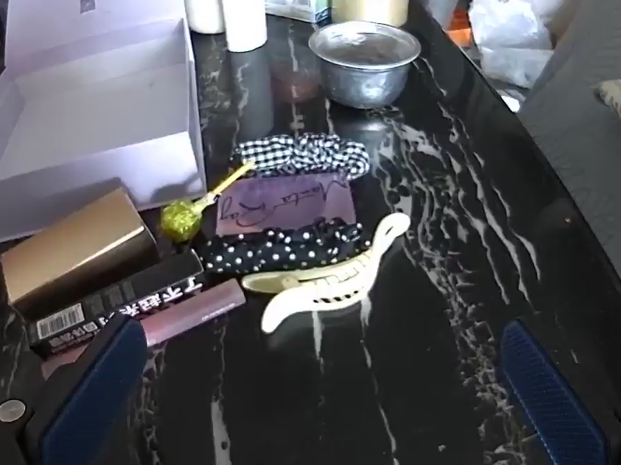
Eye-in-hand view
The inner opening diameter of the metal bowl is 8.8 cm.
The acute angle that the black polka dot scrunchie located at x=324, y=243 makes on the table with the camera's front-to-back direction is 90 degrees.
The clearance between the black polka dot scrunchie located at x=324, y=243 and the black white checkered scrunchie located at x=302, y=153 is 5.7 cm.
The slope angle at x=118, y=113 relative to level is 1 degree.
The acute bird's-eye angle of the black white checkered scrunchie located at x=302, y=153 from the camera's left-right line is 2 degrees.
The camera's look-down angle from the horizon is 50 degrees.
